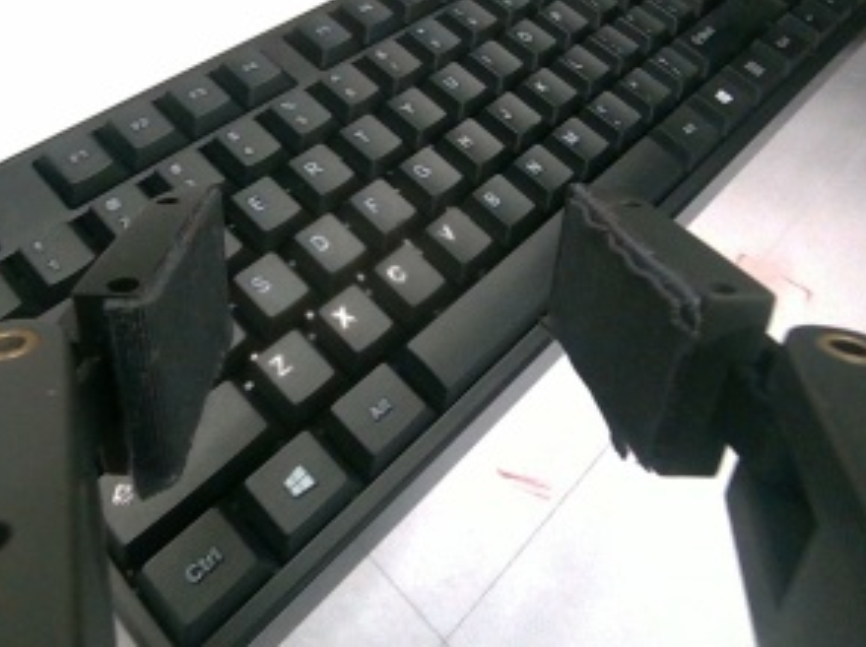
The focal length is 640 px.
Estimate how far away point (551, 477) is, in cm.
15.6
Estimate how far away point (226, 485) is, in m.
0.132
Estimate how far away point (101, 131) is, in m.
0.172
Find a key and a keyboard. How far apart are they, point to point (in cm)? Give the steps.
Key: at (208, 571), depth ~ 12.0 cm
Keyboard: at (530, 66), depth ~ 20.8 cm
Offset in the image plane ~ 15.3 cm
Depth offset = 20.8 - 12.0 = 8.8 cm
Straight-line distance = sqrt(offset in the image plane**2 + depth offset**2) = sqrt(15.3**2 + 8.8**2) = 17.7 cm
